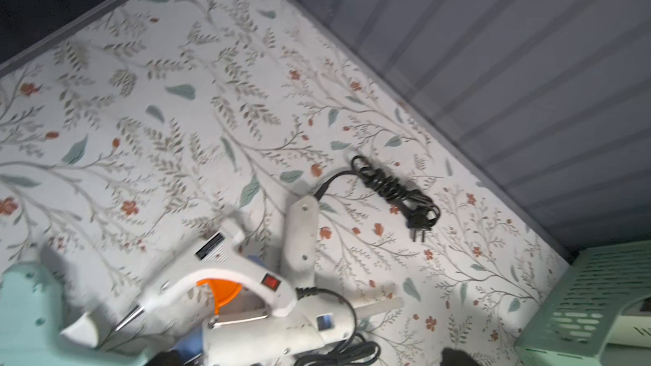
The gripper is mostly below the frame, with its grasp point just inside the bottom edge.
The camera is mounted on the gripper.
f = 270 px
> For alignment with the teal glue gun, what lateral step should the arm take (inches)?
left by 7.8
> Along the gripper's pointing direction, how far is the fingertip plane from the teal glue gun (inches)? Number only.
2.7
